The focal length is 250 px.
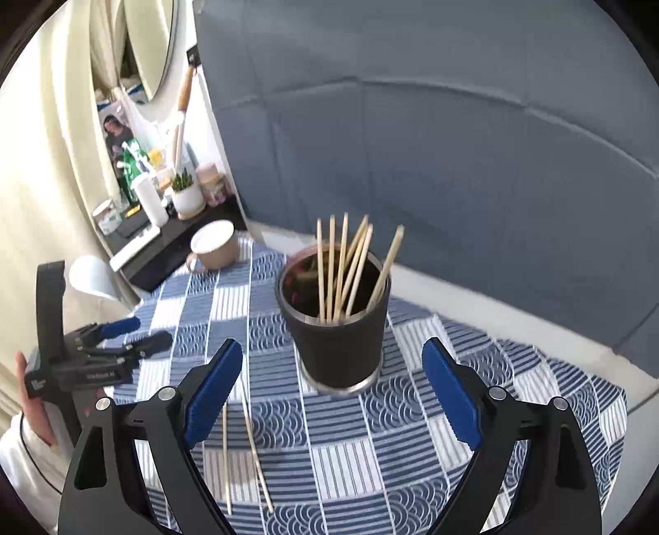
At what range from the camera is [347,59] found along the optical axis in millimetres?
245

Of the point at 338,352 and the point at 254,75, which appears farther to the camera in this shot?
the point at 254,75

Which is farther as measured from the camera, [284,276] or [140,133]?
[140,133]

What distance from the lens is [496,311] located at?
0.362 m

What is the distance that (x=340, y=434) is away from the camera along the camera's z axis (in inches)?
10.48

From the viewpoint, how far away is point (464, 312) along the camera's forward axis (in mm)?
386

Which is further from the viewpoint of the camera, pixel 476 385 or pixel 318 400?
pixel 318 400

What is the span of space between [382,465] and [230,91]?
2.169 feet

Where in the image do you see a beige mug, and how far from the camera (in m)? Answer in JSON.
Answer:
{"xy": [214, 247], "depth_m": 0.457}

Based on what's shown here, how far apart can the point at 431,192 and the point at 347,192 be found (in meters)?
0.144

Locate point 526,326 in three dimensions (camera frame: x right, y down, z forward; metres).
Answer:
(0.336, 0.090, 0.328)

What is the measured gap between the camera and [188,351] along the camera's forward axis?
0.369 m

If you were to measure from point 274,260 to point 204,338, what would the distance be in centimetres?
20.9

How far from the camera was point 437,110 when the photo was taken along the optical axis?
23.6 centimetres

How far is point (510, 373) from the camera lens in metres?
0.277

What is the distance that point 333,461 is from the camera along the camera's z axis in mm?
241

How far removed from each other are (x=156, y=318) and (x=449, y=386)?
53.0cm

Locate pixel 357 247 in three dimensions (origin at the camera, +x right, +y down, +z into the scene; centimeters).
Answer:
(2.8, -2.6, 25.4)
